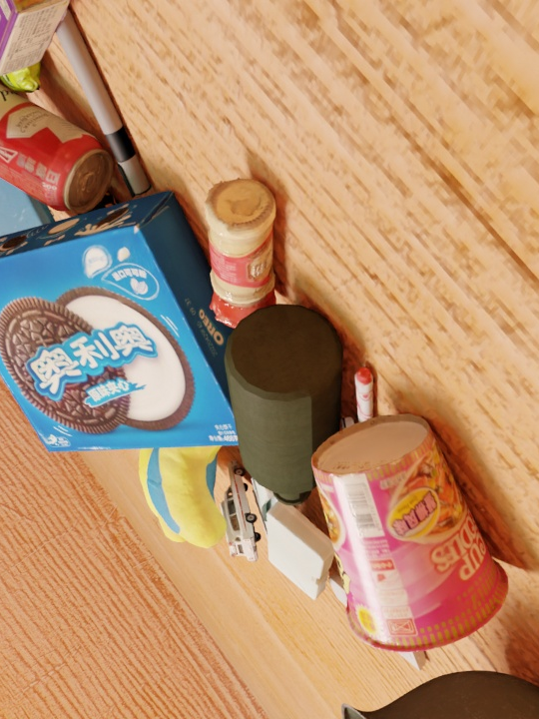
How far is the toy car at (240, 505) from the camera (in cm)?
96.5
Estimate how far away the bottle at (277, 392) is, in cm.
62.8
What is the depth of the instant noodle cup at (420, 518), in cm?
53.0
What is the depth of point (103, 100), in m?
0.643
